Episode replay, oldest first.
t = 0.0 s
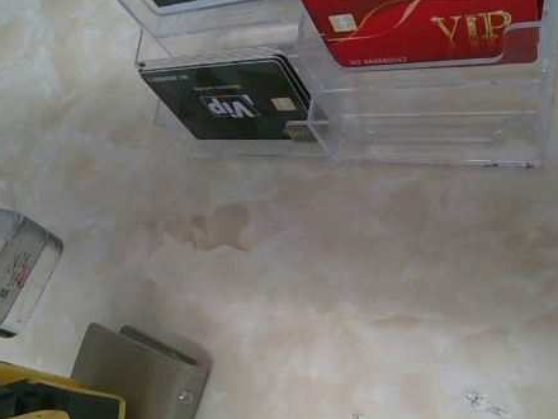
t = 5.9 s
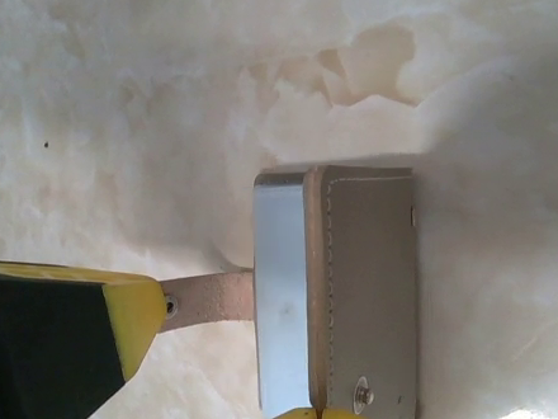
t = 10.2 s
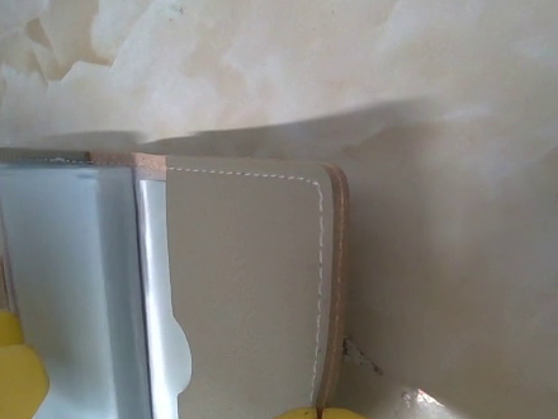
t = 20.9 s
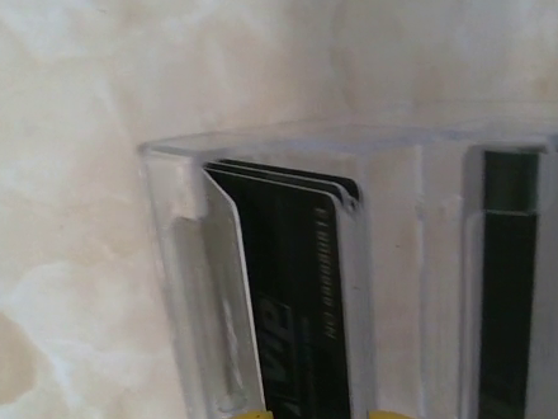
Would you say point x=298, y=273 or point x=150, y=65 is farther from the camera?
Point x=150, y=65.
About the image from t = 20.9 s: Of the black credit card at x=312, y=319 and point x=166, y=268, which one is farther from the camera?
Point x=166, y=268.
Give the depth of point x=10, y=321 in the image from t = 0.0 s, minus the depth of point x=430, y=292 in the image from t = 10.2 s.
9.0 cm.
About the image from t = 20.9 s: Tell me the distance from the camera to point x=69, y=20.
11.5 cm.
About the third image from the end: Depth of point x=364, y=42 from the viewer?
17.7 cm.
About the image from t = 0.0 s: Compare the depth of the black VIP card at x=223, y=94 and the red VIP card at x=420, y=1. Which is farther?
The black VIP card.
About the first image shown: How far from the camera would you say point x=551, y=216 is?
19.3 cm.
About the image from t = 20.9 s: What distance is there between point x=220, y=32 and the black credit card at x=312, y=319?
7.6 cm.
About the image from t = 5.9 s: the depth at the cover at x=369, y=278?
13.1 cm.
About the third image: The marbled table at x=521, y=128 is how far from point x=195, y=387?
9.2 cm.
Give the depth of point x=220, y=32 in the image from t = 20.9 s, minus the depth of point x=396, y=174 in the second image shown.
-2.6 cm.
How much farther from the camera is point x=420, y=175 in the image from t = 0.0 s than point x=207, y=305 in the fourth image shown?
8.6 cm.
